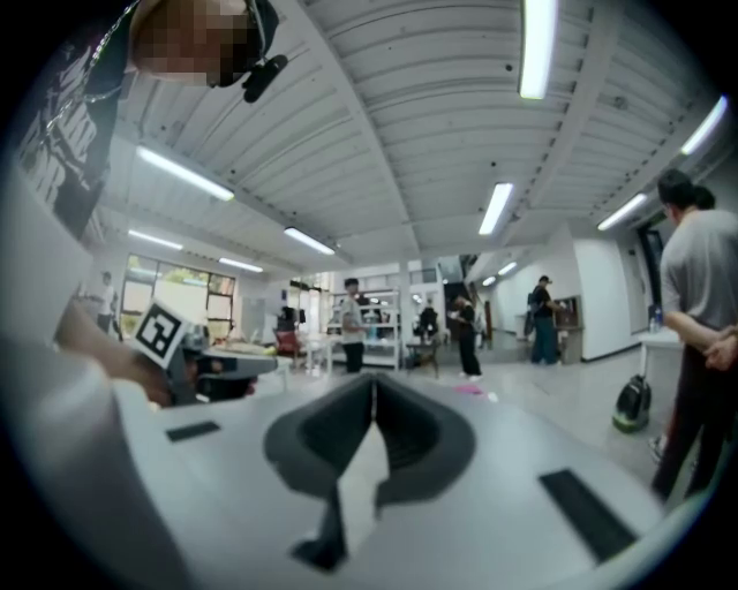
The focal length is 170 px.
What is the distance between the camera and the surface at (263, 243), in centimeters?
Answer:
360.3
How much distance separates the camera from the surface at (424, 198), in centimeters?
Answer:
241.5
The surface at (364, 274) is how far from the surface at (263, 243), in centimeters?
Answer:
312.1
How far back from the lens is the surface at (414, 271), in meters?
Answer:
6.149
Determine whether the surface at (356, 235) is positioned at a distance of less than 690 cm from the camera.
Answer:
yes
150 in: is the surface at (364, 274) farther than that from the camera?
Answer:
yes
